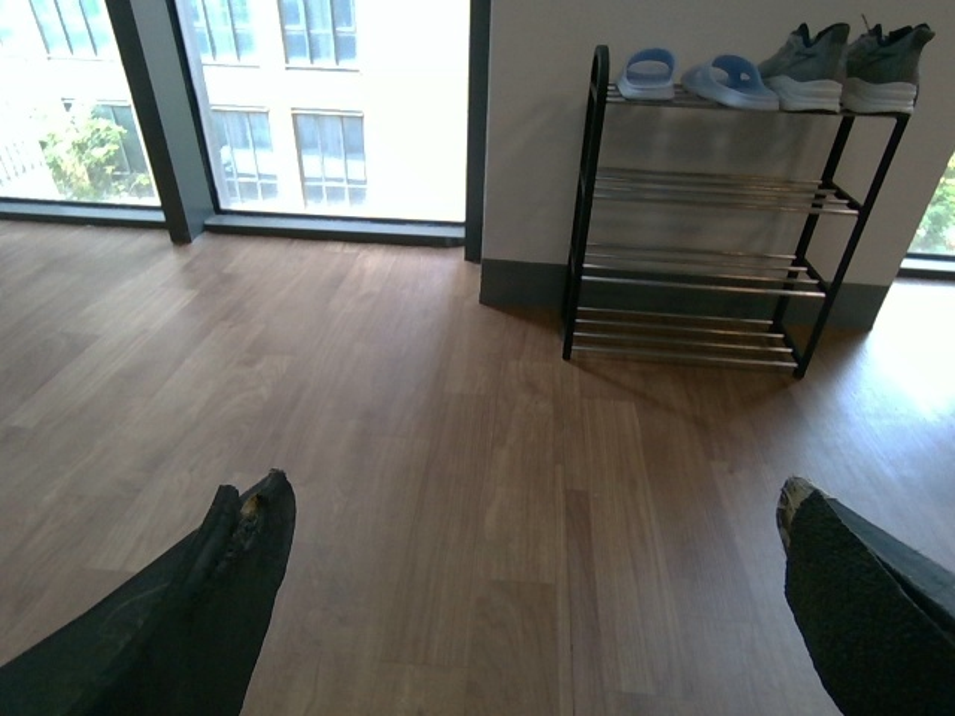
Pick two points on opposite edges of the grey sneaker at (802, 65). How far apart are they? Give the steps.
Actual span ≈ 11.9 cm
Opposite edges: (760, 64), (839, 67)
Span in pixels = sqrt((839 - 760)^2 + (67 - 64)^2) = 79 px
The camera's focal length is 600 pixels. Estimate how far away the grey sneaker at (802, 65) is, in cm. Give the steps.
Distance from the camera = focal length * actual span / span in pixels = 600 * 11.9 / 79 = 90.4 cm
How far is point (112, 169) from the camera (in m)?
1.709
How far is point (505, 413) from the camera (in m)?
0.968
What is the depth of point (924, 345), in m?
1.142
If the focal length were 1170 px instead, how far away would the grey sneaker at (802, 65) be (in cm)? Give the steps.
Distance from the camera = focal length * actual span / span in pixels = 1170 * 11.9 / 79 = 176.2 cm
